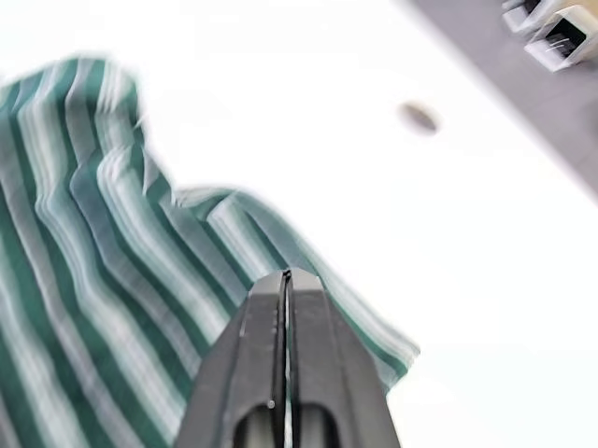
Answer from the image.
Operator: What's the camera's distance to the point at <177, 366>? [centimeters] Reply in plain English.
Robot: About 15.2 centimetres.
Operator: How far is the point at <255, 361> from where the picture was taken? [centimeters] Reply in plain English.
Robot: Its depth is about 6.3 centimetres.
Operator: Work out whether the point at <163, 381> or the point at <96, 189> is the more distant one. Reply in plain English.
Robot: The point at <96, 189> is further.
Operator: Is the point at <81, 294> nearer the camera than the point at <299, 296>, or is it the reverse? Reply in plain English.
Robot: The point at <299, 296> is closer.
Operator: What distance is the point at <42, 324> from the camera at? [centimeters] Reply in plain English.
Robot: About 15.3 centimetres.
Operator: What's the 3D distance the point at <299, 296> to the point at <163, 381>? [centimeters] Reply in plain English.
Robot: Approximately 12.0 centimetres.
